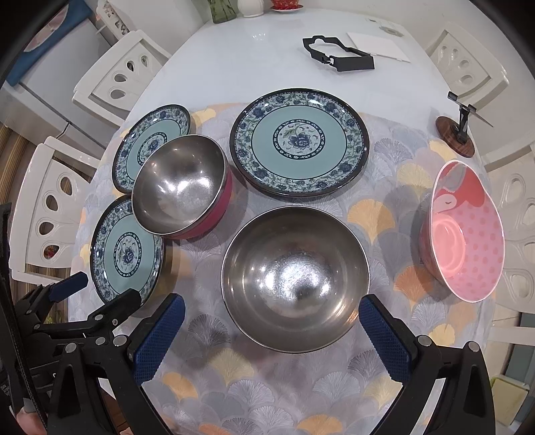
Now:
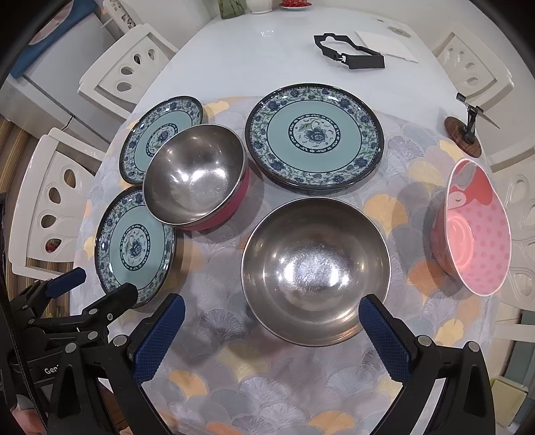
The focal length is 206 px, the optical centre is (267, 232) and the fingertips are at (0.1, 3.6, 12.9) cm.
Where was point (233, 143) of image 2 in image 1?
[216, 153]
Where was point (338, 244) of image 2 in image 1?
[318, 252]
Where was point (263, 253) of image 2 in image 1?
[243, 262]
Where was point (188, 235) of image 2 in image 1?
[177, 243]
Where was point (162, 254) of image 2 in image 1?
[153, 261]
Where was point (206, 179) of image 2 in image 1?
[192, 188]
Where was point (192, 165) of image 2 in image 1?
[177, 176]
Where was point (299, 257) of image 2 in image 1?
[280, 265]
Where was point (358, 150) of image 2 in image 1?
[343, 155]
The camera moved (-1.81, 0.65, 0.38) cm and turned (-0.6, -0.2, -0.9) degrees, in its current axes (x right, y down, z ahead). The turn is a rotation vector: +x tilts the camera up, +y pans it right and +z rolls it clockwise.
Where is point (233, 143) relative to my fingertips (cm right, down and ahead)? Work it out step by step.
In image 1: (216, 153)
Lens distortion: too large to triangulate
Depth by eye ≈ 21.5 cm
Right of the camera ≈ -3.8 cm
Down from the camera ≈ -10.0 cm
From the fingertips = (right, down, depth) - fingertips = (-3.8, -10.0, 21.5) - (0.1, 3.6, 12.9) = (-3.9, -13.6, 8.6) cm
Would closing now pinch that exact spot? no
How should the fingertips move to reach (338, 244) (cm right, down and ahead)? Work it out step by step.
In image 1: (318, 252)
Lens distortion: small
With the camera's turn undone = (318, 252) rotated by (0.6, 0.2, 0.9) degrees = (318, 251)
Parallax in x = 318 - 338 = -20 px
Pixels from centre = 318 - 267 = 51 px
Depth = (focal length × move right - pixels from centre × move ahead) / parallax = (206 × (-1.81) - 51 × 0.38) / (-20) = (-372.86 - 19.38) / (-20) = -392.24 / (-20) = 19.6 cm
Right of the camera ≈ 7.1 cm
Down from the camera ≈ 1.2 cm
From the fingertips = (right, down, depth) - fingertips = (7.1, 1.2, 19.6) - (0.1, 3.6, 12.9) = (7.0, -2.4, 6.7) cm
Would closing now pinch that exact spot? no
